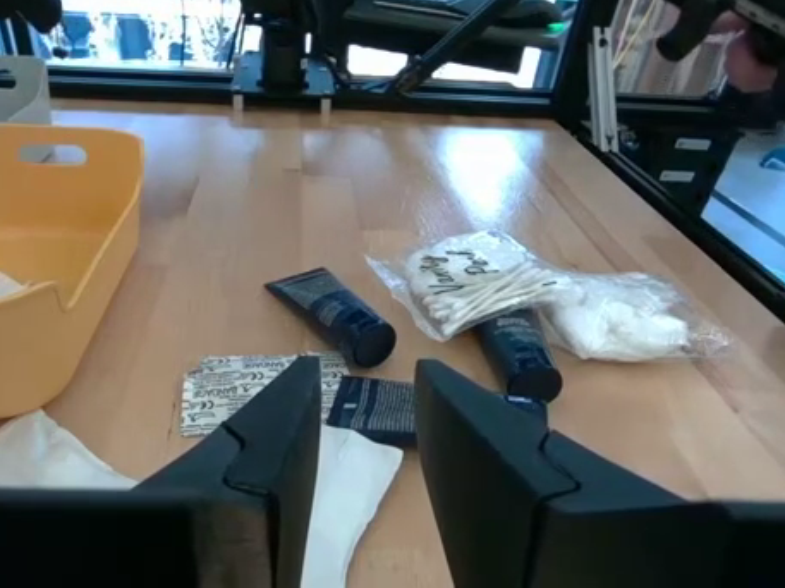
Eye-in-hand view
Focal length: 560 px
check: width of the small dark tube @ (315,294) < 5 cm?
yes
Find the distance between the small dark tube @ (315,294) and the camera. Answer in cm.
It's about 34.2 cm away.
